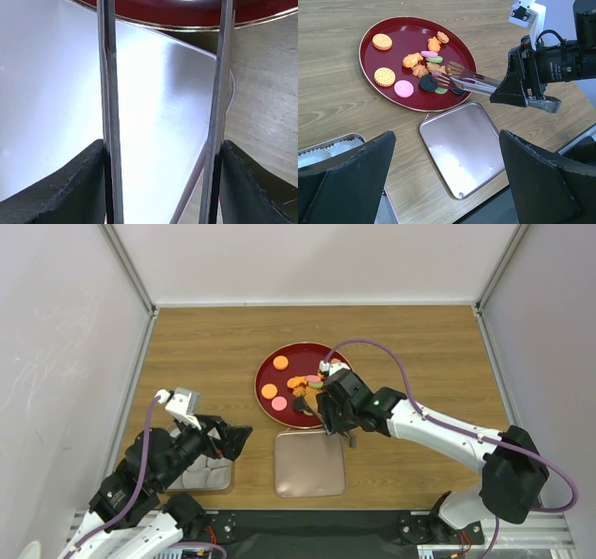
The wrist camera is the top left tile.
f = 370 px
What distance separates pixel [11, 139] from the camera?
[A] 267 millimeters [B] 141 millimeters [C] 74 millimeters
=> A
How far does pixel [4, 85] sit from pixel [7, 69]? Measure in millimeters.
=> 12 millimeters.
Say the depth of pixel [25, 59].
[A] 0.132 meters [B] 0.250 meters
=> B
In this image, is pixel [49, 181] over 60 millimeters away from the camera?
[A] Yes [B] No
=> A
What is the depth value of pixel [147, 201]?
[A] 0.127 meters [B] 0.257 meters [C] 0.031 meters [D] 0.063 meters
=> B
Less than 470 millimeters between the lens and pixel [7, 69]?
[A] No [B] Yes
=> B
